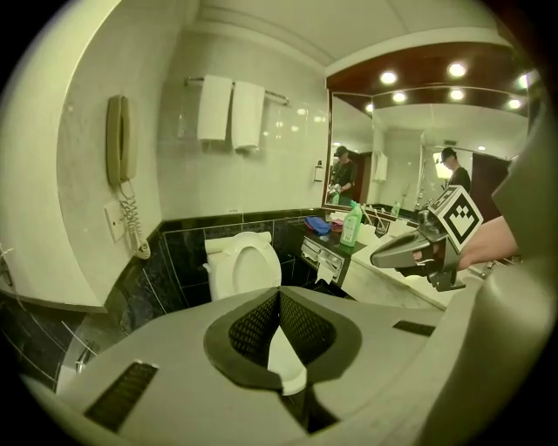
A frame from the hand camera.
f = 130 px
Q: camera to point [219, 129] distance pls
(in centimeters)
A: 50.9 cm
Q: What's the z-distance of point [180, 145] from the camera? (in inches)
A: 20.3 in
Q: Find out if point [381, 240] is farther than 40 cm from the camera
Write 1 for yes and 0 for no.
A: 1
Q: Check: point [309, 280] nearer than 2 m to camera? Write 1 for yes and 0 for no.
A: 1
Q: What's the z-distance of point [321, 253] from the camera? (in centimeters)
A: 73.9 cm
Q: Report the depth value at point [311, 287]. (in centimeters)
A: 134.5 cm
